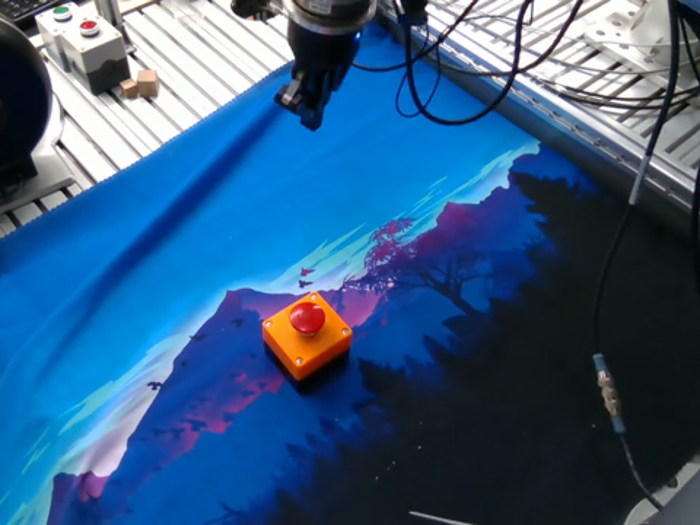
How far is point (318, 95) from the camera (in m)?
0.719
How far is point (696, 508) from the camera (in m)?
0.358
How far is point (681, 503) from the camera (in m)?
0.376
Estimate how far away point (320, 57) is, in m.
0.651
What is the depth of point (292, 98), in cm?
68.3
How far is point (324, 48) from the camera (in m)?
0.641
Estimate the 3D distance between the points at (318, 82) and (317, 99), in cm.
2.9
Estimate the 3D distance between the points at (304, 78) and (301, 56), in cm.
2.3
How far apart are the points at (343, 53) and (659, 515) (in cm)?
46.7
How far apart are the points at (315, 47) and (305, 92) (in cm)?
10.3
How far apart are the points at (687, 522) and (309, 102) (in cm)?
52.5
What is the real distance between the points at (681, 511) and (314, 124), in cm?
53.9
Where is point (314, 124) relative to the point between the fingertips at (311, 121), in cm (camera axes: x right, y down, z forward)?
0.3, 0.6, -1.2
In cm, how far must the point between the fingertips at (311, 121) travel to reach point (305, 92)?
5.1
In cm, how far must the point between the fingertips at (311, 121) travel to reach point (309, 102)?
5.6
